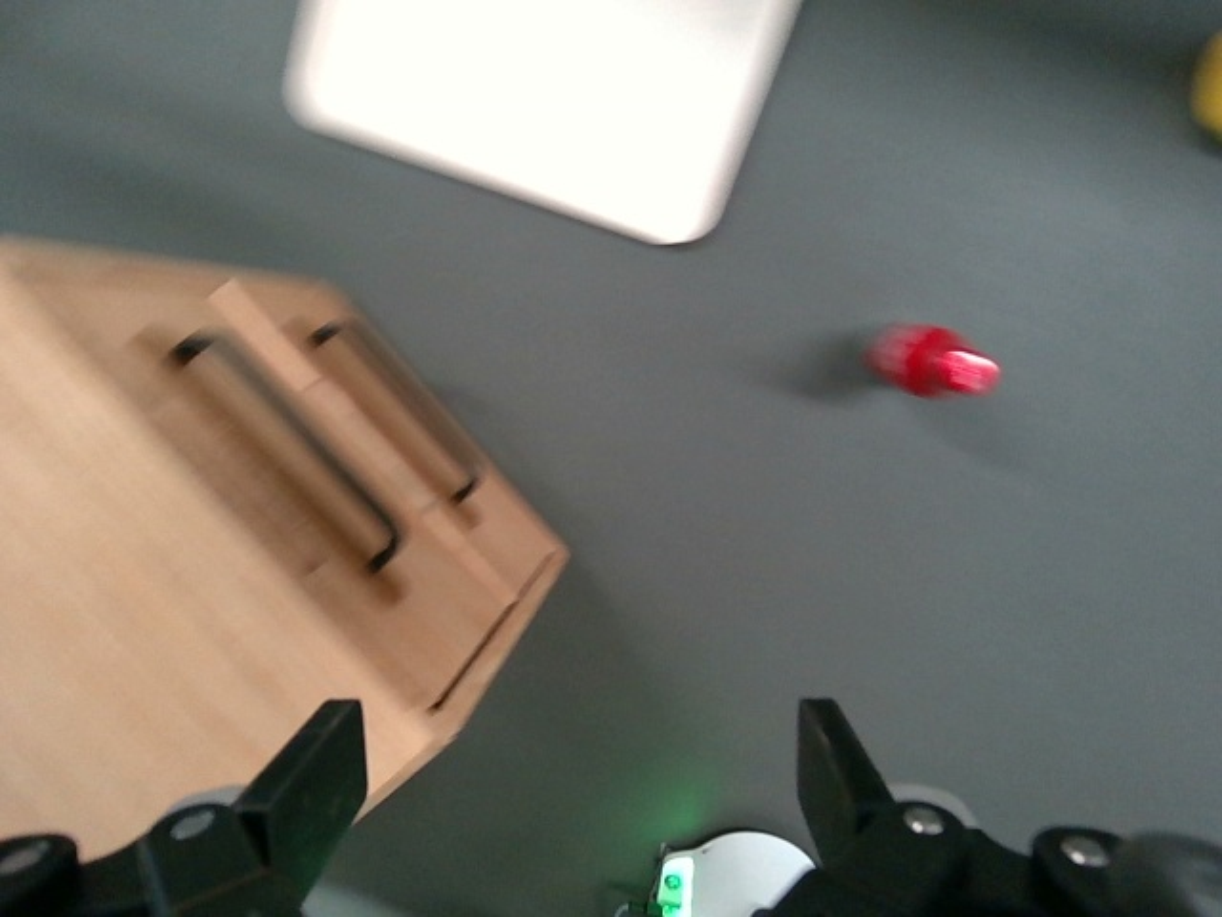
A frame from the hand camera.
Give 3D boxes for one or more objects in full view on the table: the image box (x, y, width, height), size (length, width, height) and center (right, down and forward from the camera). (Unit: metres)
- red bottle: [867, 325, 134, 72], [0.052, 0.049, 0.158], [0.230, -0.075, 0.548] m

